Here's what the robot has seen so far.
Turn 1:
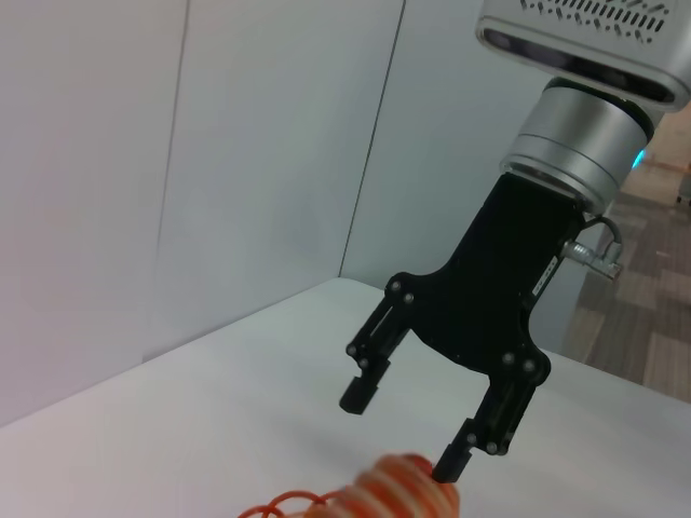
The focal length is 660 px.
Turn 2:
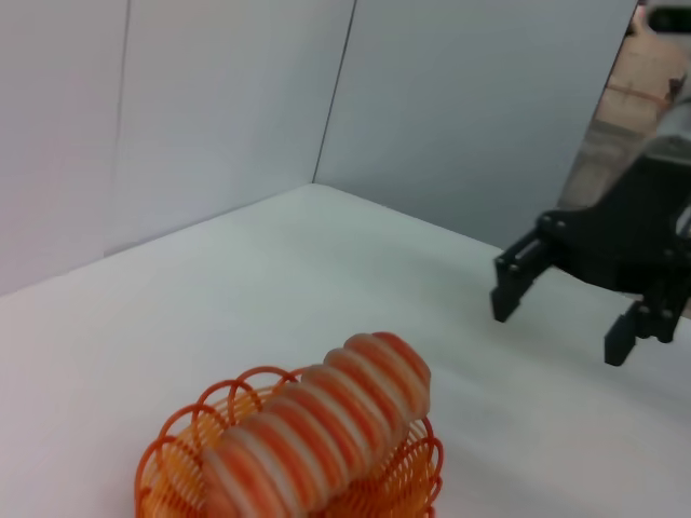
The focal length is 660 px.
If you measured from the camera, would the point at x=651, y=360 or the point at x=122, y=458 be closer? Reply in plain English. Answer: The point at x=122, y=458 sits closer.
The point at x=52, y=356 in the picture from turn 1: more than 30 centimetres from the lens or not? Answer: Yes
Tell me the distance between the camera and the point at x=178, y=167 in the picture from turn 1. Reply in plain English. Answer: 53.9 centimetres or so.
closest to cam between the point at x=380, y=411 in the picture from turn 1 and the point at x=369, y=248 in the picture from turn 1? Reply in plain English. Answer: Should be the point at x=380, y=411 in the picture from turn 1.
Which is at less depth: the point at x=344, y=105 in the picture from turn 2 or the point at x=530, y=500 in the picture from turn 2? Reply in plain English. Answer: The point at x=530, y=500 in the picture from turn 2 is nearer.
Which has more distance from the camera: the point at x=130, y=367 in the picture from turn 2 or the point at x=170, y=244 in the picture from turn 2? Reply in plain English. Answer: The point at x=170, y=244 in the picture from turn 2 is the more distant one.
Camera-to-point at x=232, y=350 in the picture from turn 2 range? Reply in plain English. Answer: 48.3 centimetres, roughly.
